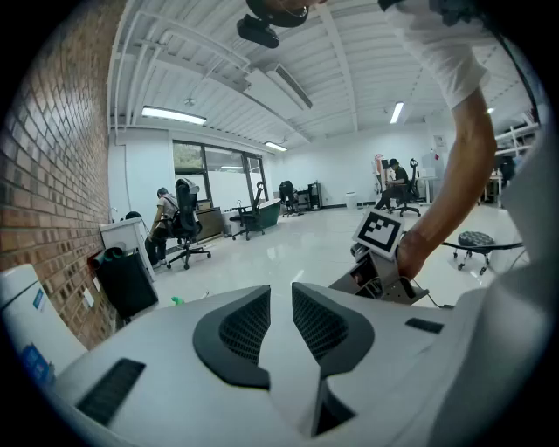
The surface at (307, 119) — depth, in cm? It's about 324.6 cm away.
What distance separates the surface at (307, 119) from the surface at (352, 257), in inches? Somewhere around 152.6 in.
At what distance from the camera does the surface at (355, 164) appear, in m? Close to 4.046 m.
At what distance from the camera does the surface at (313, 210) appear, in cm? It's 508.7 cm away.
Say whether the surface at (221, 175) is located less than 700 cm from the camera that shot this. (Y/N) Y.
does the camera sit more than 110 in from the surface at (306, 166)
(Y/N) Y.
